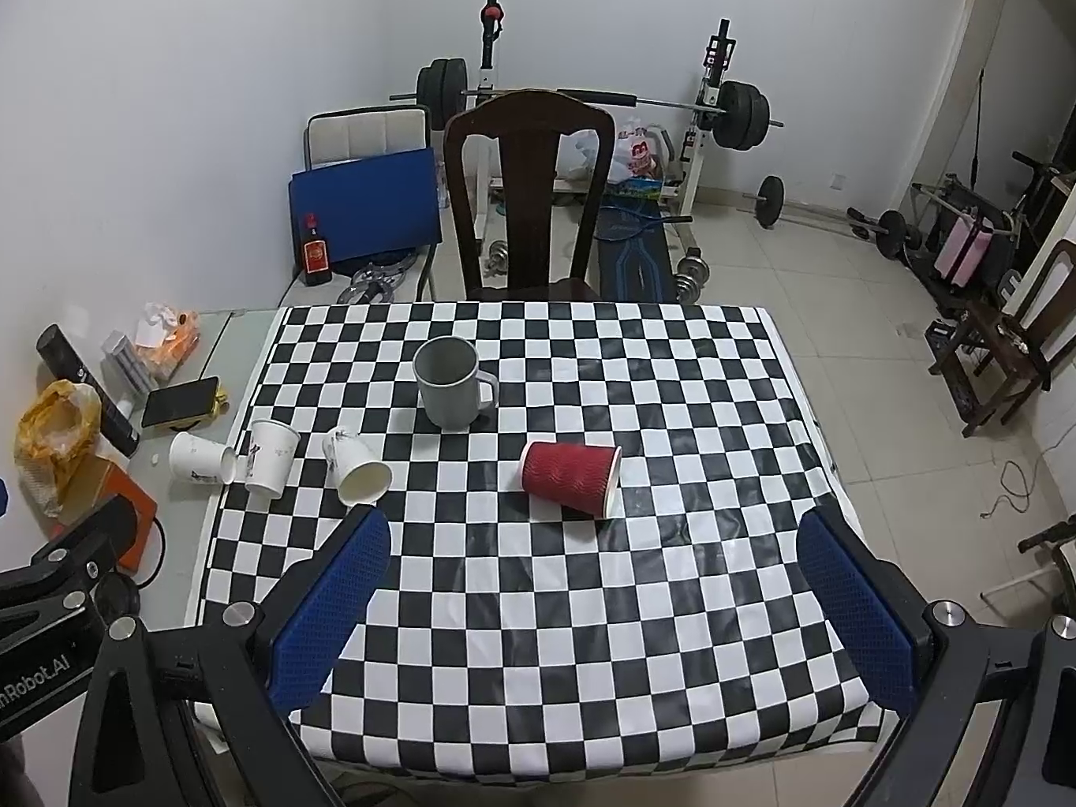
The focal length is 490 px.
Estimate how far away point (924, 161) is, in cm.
236.8
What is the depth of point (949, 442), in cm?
164.9
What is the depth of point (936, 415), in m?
1.746
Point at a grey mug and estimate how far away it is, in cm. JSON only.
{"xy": [446, 365], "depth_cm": 63.2}
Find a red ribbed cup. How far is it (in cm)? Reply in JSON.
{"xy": [577, 476], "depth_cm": 53.9}
